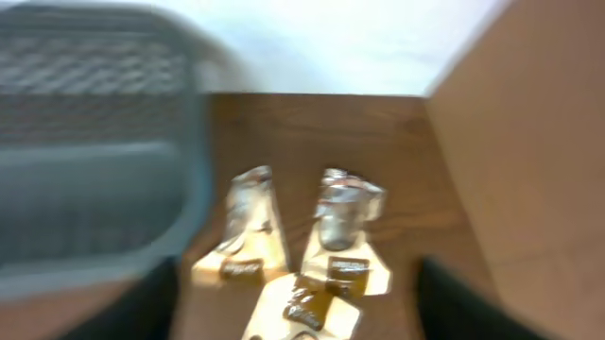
Find any pouches and give the pixel. Not visible? Then just say "unknown".
Answer: (326,246)
Estimate how far the point at (69,144) lies from the point at (296,84) in the physical scene. Measure in cm.
Answer: 44.8 cm
Depth to the point at (371,209), please. Measure in cm.
Answer: 55.4 cm
